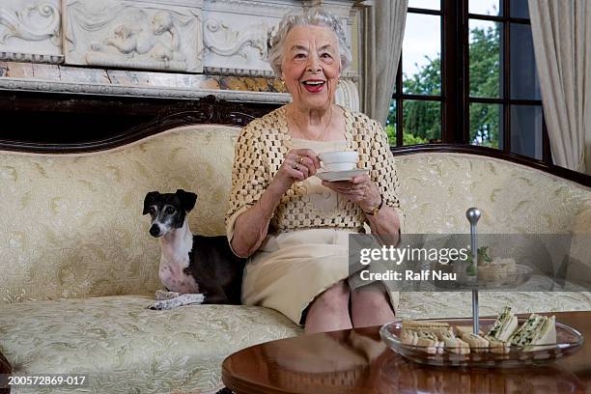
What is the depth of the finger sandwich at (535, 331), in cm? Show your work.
Opposite edges: (508, 340), (556, 340)
Actual size ≈ 7.0 cm
Size in pixels = 556 - 508 = 48 px
Focal length ≈ 750 px
Distance from the camera = focal length × actual size / size in pixels = 750 × 7.0 / 48 = 109.4 cm
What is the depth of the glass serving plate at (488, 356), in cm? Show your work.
Opposite edges: (384, 342), (582, 342)
Actual size ≈ 28.5 cm
Size in pixels = 582 - 384 = 198 px
Distance from the camera = focal length × actual size / size in pixels = 750 × 28.5 / 198 = 108.0 cm
